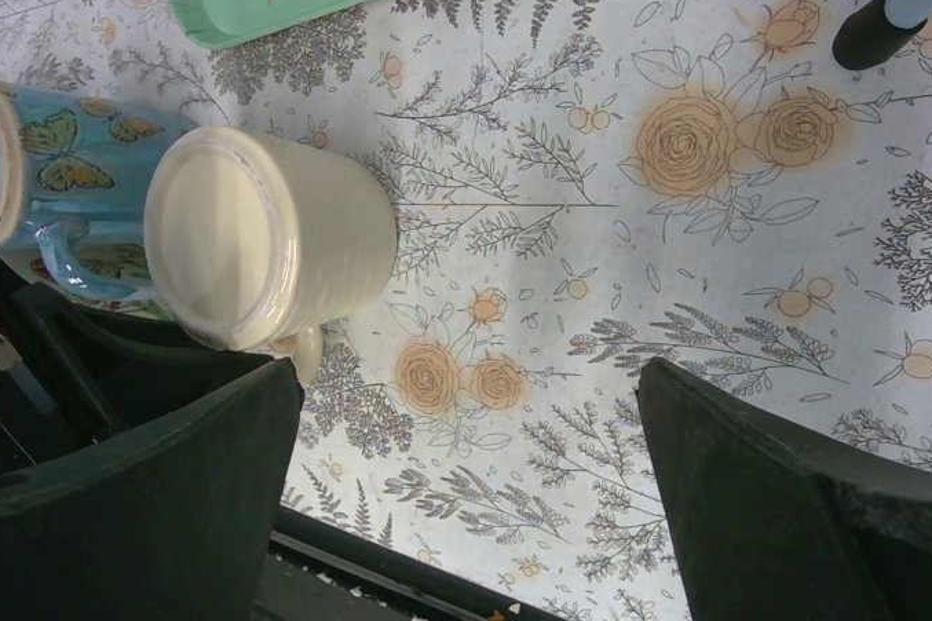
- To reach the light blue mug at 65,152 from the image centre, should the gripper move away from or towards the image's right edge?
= away from
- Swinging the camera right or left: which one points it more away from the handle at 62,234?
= right
